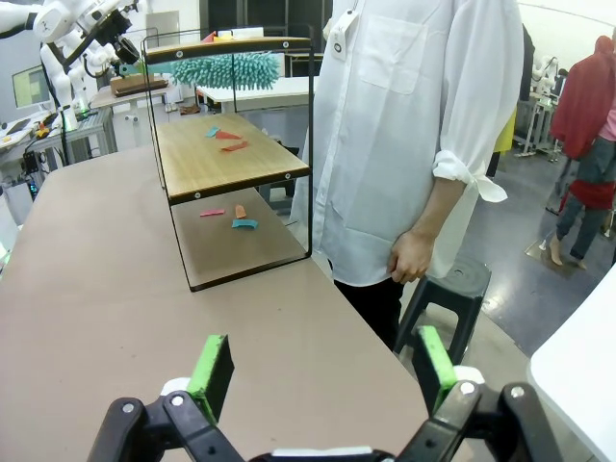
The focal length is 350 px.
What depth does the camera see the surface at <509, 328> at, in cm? Roughly 146.7cm
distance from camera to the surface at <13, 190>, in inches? Roughly 71.6in
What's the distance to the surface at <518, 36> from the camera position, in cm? Roughly 42.8cm
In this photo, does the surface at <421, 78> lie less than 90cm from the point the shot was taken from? Yes
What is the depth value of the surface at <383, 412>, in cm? Roughly 34.9cm
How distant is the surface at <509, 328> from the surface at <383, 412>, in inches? Roughly 57.3in
